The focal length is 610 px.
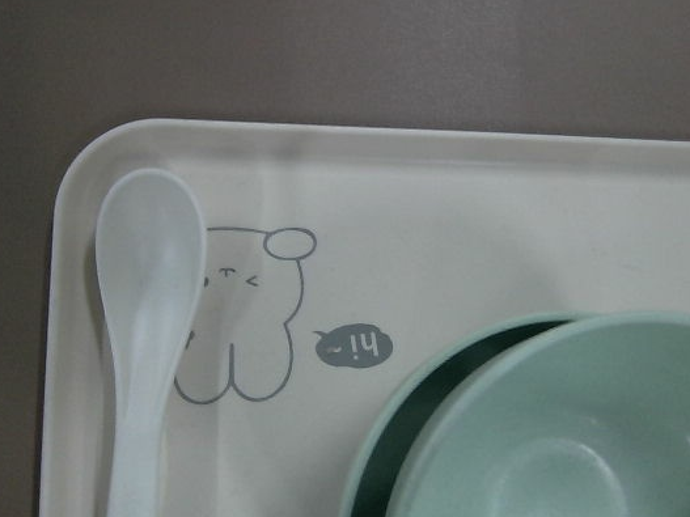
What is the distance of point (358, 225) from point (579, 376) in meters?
0.094

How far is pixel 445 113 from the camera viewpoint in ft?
0.798

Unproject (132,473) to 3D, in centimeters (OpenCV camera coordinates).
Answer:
(-6.6, 6.7, 19.1)

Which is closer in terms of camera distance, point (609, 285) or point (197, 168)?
point (197, 168)

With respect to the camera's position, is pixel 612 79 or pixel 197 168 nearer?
pixel 197 168

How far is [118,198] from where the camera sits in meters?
0.198

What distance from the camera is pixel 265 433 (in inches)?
8.55

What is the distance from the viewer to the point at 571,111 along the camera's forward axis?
0.828 feet

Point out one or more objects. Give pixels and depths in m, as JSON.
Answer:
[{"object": "white spoon", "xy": [148, 325], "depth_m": 0.203}]

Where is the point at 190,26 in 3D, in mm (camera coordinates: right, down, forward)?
(-59, -88, 230)

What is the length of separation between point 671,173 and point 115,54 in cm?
22.7

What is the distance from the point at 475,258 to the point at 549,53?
0.307ft

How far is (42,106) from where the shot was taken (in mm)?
218

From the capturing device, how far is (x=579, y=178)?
0.248 m

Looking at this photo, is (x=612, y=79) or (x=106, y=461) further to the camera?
(x=612, y=79)

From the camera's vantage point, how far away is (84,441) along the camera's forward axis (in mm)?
205

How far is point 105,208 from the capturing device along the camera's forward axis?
0.646ft

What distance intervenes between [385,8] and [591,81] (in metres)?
0.092
